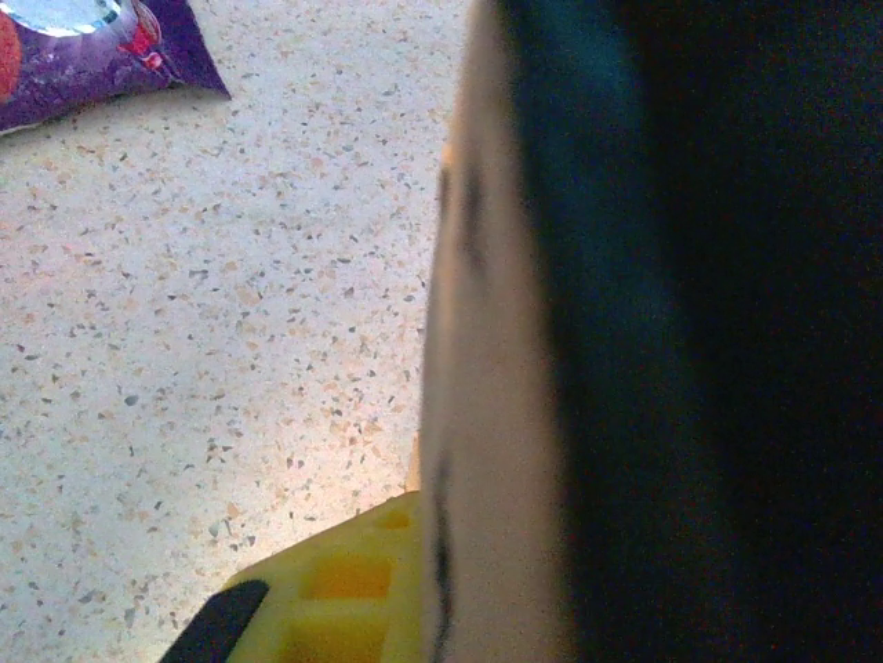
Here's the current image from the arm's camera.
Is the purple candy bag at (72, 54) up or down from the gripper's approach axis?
up
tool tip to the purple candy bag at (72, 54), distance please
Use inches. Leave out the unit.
7.2
